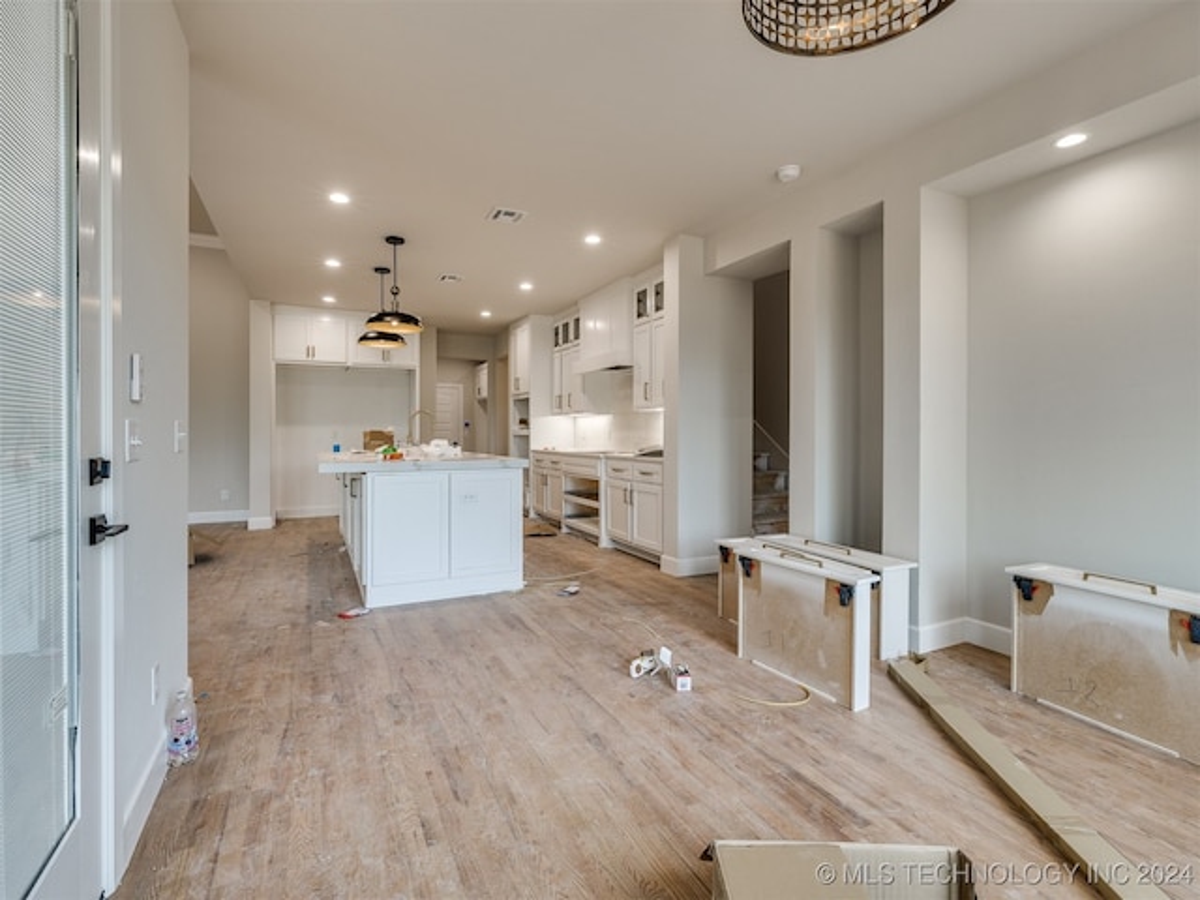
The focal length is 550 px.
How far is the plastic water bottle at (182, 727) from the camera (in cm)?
190.4
